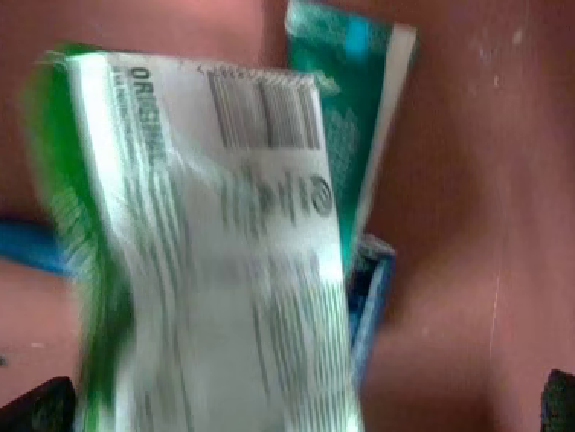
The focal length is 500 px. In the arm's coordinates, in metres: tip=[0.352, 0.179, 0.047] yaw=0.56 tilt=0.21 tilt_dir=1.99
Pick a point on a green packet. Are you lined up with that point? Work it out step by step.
Green packet: at (353, 49)
Where the gripper would land: (287, 292)
Offset right in the image ~ 0.018 m
Offset up in the image ~ 0.072 m
Image right, in the arm's axes = (cos(yaw), sin(yaw)) = (cos(0.56), sin(0.56)) = (0.847, 0.531)
Image up, in the arm's axes = (-sin(yaw), cos(yaw)) = (-0.531, 0.847)
Move = offset right * image right + offset up * image up = 0.018 * (0.847, 0.531) + 0.072 * (-0.531, 0.847) = (-0.023, 0.071) m
Goal = tip + move = (0.352, 0.179) + (-0.023, 0.071) = (0.329, 0.250) m
Length of the move = sqrt((-0.023)**2 + 0.071**2) = 0.075 m
Lined up (within 0.02 m)? 0.075 >= 0.02, so no
